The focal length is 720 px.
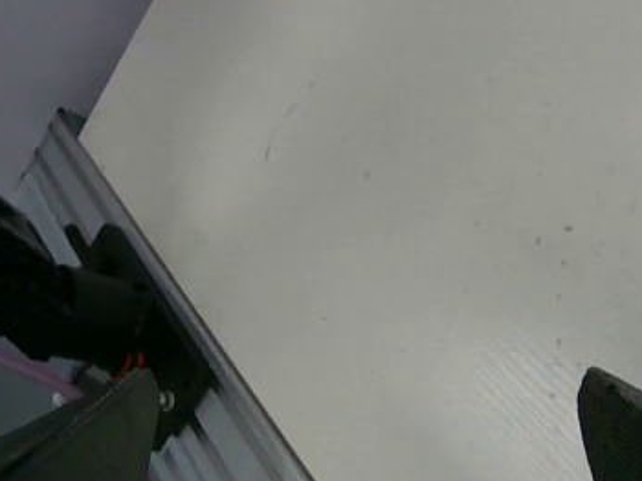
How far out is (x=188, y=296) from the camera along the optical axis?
1.695 feet

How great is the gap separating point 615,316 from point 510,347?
0.168 feet

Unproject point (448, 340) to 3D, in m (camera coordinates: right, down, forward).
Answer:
(0.064, 0.050, 0.355)

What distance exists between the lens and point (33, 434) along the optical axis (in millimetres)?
101

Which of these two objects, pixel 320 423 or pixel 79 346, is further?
pixel 79 346

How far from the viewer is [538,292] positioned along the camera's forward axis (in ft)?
1.073

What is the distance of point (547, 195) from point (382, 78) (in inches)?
5.66

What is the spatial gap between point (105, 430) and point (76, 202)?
577 mm

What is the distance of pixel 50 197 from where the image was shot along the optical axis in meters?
0.698

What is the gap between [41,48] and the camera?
68.9 cm

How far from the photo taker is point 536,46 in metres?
0.365

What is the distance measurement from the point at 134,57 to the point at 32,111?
126mm

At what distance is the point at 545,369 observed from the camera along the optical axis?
0.314 m

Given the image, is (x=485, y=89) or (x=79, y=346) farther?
(x=79, y=346)

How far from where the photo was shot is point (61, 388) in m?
0.553

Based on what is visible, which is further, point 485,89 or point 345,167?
point 345,167

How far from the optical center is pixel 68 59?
707 millimetres

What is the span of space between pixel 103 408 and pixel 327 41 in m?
0.399

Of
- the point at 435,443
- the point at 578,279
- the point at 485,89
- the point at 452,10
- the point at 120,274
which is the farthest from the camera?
the point at 120,274

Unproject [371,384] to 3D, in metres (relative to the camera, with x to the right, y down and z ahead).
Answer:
(0.027, 0.077, 0.381)

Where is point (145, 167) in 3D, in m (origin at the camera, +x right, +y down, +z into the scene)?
(-0.142, -0.059, 0.604)

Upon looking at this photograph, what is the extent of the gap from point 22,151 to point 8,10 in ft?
0.452

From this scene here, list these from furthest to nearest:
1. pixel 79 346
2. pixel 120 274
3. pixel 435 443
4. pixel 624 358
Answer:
1. pixel 120 274
2. pixel 79 346
3. pixel 435 443
4. pixel 624 358
